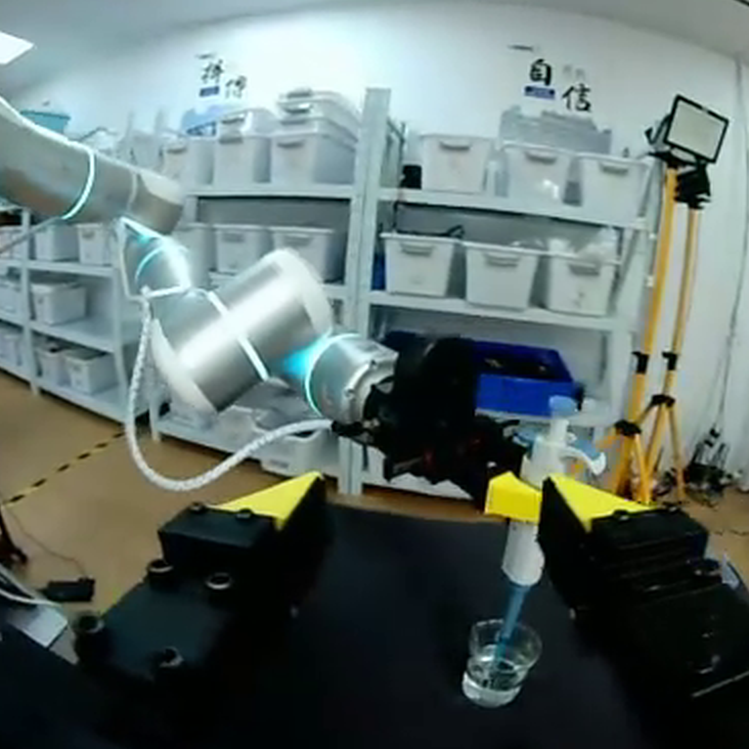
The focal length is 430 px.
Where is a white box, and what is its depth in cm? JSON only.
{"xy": [420, 260], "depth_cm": 163.8}
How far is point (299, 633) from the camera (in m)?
0.366
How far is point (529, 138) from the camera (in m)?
2.057
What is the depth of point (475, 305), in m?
1.663
